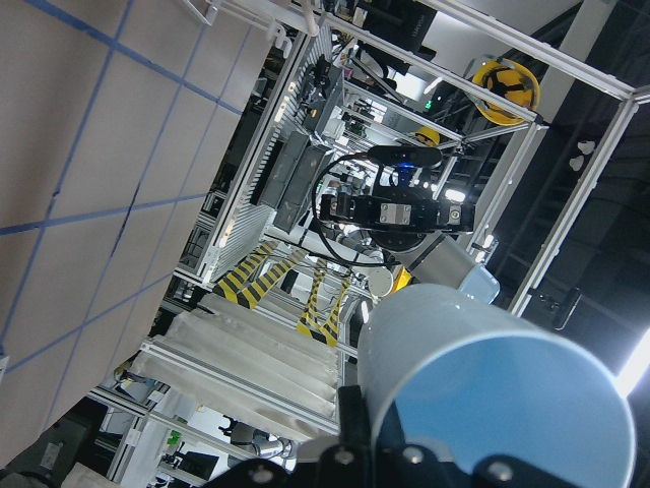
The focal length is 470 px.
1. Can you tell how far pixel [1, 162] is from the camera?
50.2 centimetres.
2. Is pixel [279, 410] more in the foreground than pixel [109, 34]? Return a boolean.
False
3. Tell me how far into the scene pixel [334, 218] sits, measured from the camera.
44.9 centimetres.
